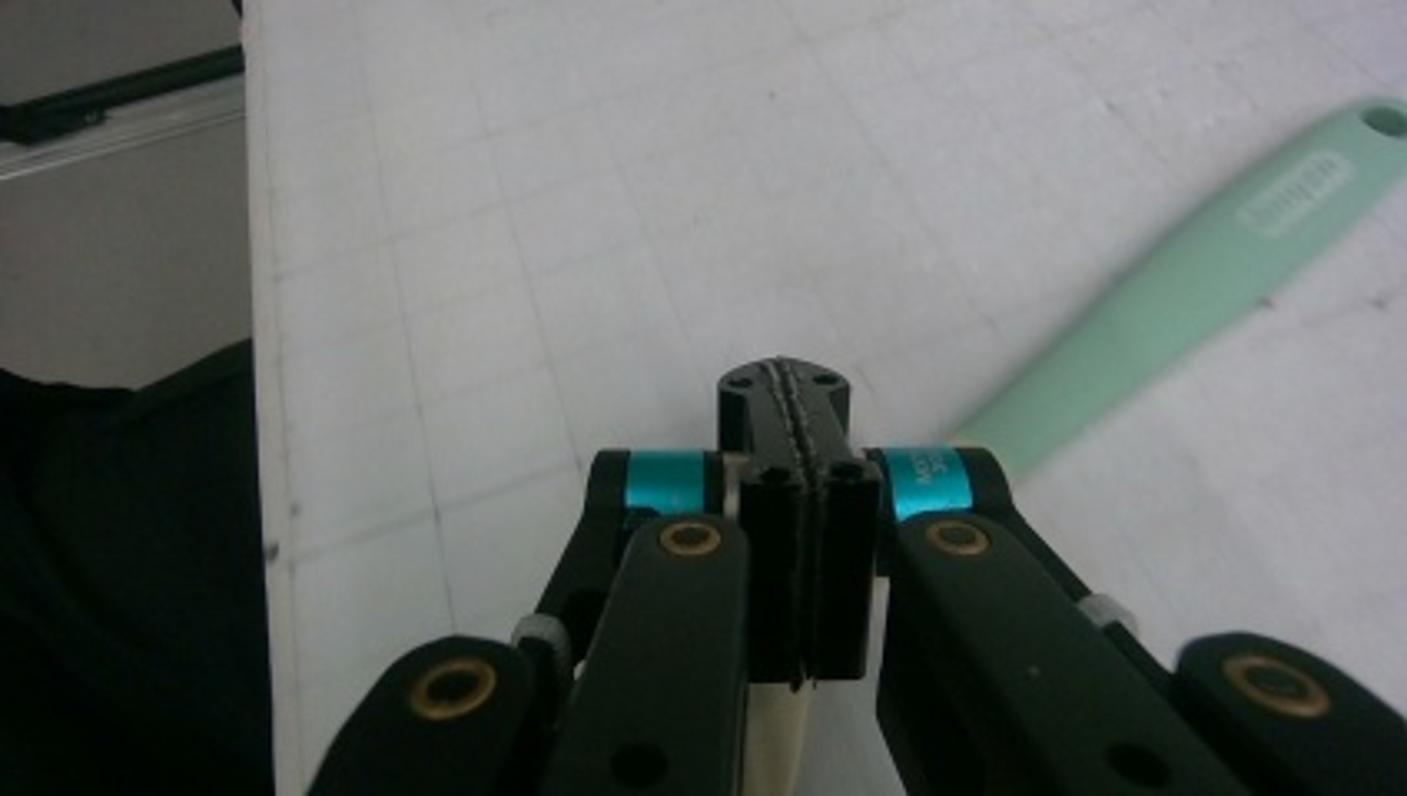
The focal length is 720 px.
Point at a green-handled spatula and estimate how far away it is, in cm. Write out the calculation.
Pixel: (1292, 207)
Edges: (1160, 244), (1224, 324)
Span in pixels = √((1224 − 1160)² + (324 − 244)²) = 102 px
Physical span ≈ 1.7 cm
Distance = focal length × physical span ÷ span in pixels = 720 × 1.7 ÷ 102 = 12.0 cm
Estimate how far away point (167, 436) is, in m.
0.248
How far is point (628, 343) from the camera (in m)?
0.125
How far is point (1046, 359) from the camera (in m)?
0.115
